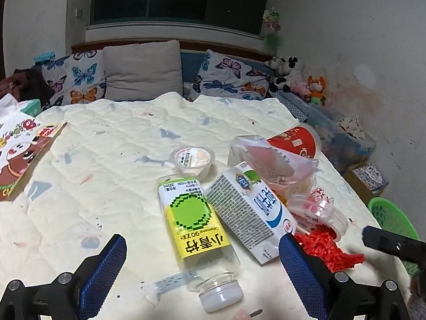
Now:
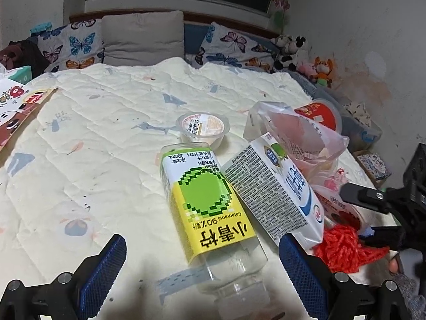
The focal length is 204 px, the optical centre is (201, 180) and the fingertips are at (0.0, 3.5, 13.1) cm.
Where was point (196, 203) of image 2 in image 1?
[183, 220]
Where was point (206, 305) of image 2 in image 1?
[193, 301]
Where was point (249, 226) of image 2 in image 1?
[225, 237]
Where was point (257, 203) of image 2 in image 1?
[233, 220]
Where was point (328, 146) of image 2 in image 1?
[297, 170]
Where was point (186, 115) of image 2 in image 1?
[179, 149]
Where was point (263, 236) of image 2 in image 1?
[240, 245]
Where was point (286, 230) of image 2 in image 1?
[258, 241]
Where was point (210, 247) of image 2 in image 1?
[193, 253]
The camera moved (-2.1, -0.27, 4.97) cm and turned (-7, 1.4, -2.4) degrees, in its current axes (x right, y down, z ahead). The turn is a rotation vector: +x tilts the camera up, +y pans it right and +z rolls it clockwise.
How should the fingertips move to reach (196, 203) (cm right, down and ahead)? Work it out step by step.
Match in image 1: (183, 220)
Lens distortion: small
Without the rotation = (183, 220) rotated by (7, -1.4, 2.4) degrees = (177, 194)
Shift in x = 177 - 196 = -19 px
Pixels from centre = 177 - 201 = -24 px
Depth = (focal length * move right - pixels from centre * move ahead) / shift = (204 * (-2.1) - (-24) * 4.97) / (-19) = (-428.4 - (-119.28)) / (-19) = -309.12 / (-19) = 16.3 cm
Right of the camera = (x - centre x) * depth / focal length = (196 - 201) * 16.3 / 204 = -0.4 cm
Down from the camera = (y - centre y) * depth / focal length = (203 - 180) * 16.3 / 204 = 1.8 cm
From the fingertips = (right, down, depth) - fingertips = (-0.4, 1.8, 16.3) - (0.0, 3.5, 13.1) = (-0.4, -1.7, 3.2) cm
Between the fingers? no
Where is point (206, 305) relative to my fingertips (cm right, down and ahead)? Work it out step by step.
Match in image 1: (193, 301)
Lens distortion: significant, but it mostly cancels in the depth
Without the rotation = (193, 301) rotated by (7, -1.4, 2.4) degrees = (184, 269)
Shift in y = 269 - 305 = -36 px
Pixels from centre = 269 - 180 = 89 px
Depth = (focal length * move down - pixels from centre * move ahead) / shift = (204 * (-0.27) - 89 * 4.97) / (-36) = (-55.08 - 442.33) / (-36) = -497.41 / (-36) = 13.8 cm
Right of the camera ≈ 0.4 cm
Down from the camera ≈ 9.8 cm
From the fingertips = (right, down, depth) - fingertips = (0.4, 9.8, 13.8) - (0.0, 3.5, 13.1) = (0.4, 6.3, 0.7) cm
Between the fingers? no
